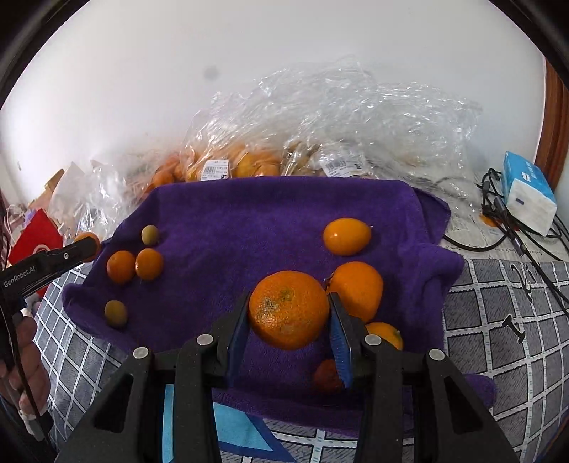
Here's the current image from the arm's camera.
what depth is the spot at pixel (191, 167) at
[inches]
roughly 12.6 inches
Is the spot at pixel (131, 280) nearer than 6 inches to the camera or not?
no
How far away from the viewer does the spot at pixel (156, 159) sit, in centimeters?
roughly 32.5 centimeters
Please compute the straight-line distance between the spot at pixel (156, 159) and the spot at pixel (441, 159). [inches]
roughly 18.1 inches
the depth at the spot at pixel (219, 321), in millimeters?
roughly 89 millimeters
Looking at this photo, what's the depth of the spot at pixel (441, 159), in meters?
roughly 0.231 meters
